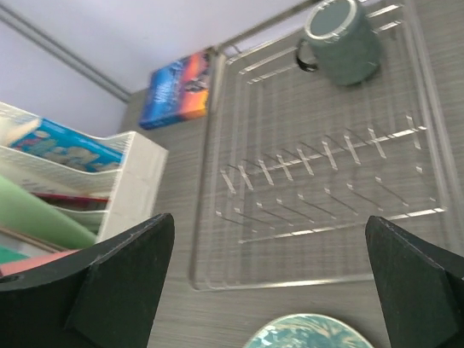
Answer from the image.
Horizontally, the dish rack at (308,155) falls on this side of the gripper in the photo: right
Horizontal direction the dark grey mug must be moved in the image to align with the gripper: left.
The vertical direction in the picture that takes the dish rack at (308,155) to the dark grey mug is up.
